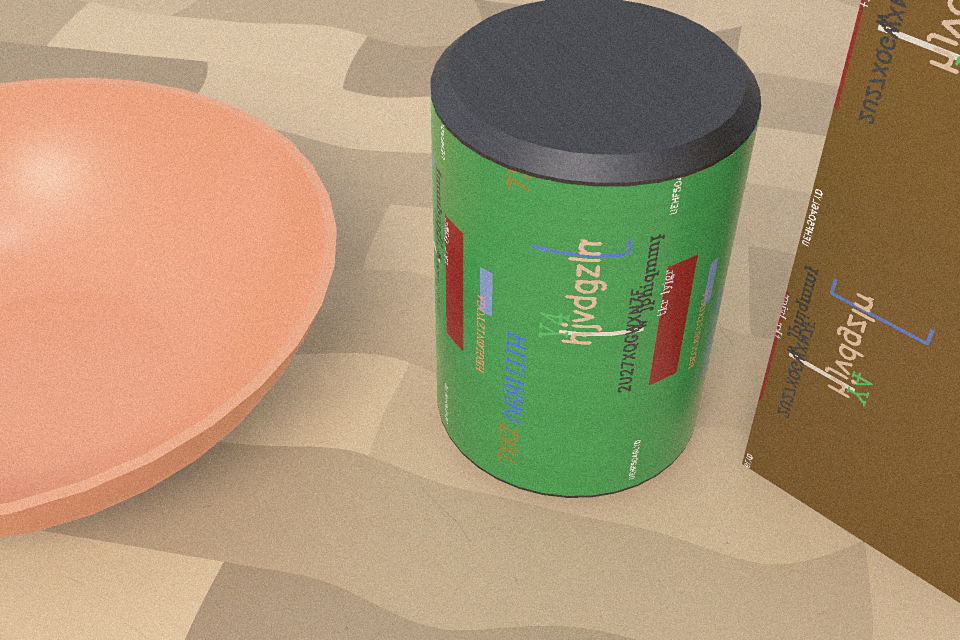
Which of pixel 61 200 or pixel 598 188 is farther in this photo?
pixel 61 200

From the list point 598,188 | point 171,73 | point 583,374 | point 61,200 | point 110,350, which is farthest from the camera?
point 171,73

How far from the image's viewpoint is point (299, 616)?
0.921 feet

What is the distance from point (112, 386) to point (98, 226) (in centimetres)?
6.5

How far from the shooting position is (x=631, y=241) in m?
0.244

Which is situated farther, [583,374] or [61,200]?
[61,200]

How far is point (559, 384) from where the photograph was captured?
274mm

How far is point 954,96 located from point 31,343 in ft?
0.852

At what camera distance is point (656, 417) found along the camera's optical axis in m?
0.289

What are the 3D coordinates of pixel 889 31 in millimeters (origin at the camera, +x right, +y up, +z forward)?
(78, 55, 221)

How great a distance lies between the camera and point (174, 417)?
1.052 ft

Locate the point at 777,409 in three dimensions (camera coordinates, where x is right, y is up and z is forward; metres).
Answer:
(0.076, -0.023, 0.295)

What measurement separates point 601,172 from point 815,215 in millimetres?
55

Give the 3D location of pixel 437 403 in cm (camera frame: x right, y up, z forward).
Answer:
(-1.2, -2.3, 32.5)

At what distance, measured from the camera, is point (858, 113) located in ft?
0.769

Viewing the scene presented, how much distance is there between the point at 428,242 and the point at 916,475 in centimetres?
17.6

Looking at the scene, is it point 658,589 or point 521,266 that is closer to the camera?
point 521,266

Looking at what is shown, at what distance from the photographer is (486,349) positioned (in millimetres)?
277

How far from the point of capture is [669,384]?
283mm

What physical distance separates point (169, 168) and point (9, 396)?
0.286ft

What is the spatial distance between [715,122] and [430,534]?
0.128 m

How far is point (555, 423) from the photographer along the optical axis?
284mm

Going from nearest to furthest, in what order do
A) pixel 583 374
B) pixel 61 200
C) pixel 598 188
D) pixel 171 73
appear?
pixel 598 188 → pixel 583 374 → pixel 61 200 → pixel 171 73
